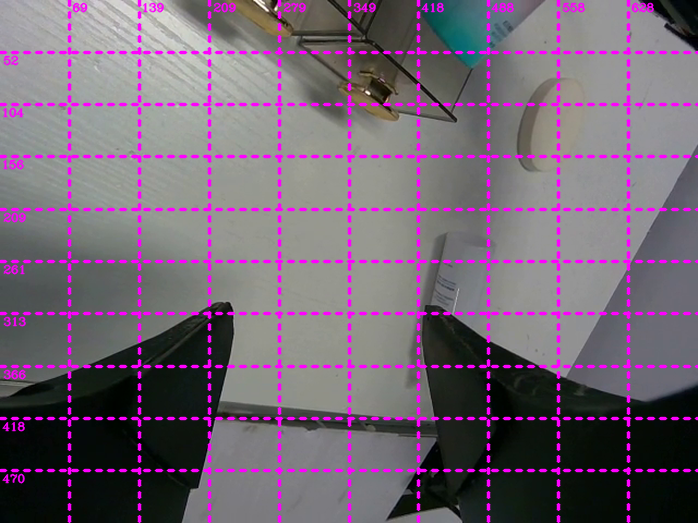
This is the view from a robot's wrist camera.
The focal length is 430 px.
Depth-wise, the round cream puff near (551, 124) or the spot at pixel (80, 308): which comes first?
The spot at pixel (80, 308).
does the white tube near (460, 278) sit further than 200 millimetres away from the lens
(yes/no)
Yes.
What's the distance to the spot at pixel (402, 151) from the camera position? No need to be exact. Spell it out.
Three hundred twenty millimetres.
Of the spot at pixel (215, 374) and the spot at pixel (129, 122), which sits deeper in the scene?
The spot at pixel (129, 122).
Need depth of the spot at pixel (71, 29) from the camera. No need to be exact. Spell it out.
One hundred eighty-one millimetres.
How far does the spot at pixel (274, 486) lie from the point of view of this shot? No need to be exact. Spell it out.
Three hundred seventy-two millimetres.
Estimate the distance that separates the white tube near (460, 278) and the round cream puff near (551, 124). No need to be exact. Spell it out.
One hundred seventy-four millimetres.
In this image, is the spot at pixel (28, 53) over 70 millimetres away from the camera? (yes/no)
Yes.
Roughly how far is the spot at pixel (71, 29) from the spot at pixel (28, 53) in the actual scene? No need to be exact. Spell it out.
Twenty millimetres.
